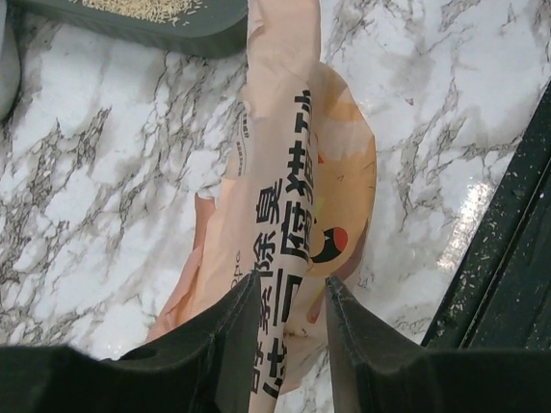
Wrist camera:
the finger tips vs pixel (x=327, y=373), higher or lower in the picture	higher
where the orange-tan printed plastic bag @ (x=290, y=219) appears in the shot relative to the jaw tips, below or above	above
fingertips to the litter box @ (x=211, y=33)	26.4 cm
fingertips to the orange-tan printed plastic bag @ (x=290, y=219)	4.0 cm
